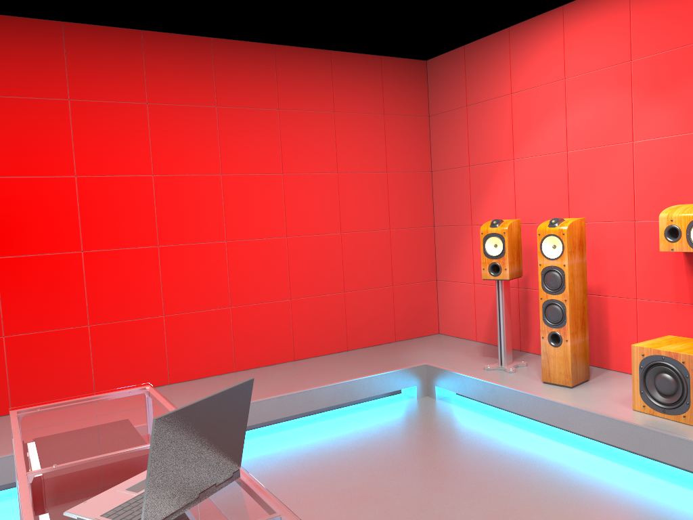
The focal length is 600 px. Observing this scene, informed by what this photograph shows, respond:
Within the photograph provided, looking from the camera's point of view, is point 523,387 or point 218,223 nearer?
point 523,387

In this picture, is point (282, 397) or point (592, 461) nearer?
point (592, 461)

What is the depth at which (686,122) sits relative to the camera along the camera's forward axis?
3.48m

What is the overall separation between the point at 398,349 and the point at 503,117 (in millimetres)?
2056

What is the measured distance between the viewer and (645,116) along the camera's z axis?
3691 millimetres

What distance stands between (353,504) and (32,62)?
3.30 metres

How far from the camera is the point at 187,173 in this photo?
14.3 ft

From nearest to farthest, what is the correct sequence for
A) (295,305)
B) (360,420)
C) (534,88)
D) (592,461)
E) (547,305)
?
(592,461)
(547,305)
(360,420)
(534,88)
(295,305)

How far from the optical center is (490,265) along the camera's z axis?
416cm

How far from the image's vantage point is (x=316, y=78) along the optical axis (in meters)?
4.86

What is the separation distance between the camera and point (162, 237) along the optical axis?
4.27 meters

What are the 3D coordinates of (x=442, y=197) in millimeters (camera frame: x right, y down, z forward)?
(865, -562, 5386)

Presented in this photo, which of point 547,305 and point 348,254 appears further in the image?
point 348,254

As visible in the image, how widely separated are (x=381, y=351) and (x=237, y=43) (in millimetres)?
2677

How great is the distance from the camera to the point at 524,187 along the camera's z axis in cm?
457

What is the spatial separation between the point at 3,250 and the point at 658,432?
3.88m

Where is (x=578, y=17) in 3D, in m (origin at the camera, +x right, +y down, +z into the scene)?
(1.56, -1.63, 4.04)

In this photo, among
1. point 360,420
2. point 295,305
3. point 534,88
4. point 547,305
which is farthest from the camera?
point 295,305

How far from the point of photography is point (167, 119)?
4.26m

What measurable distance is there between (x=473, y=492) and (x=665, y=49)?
2770 millimetres

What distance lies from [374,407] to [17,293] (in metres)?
2.51

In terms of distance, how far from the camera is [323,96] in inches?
193

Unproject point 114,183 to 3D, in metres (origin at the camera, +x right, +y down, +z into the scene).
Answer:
(-1.58, -0.52, 4.09)
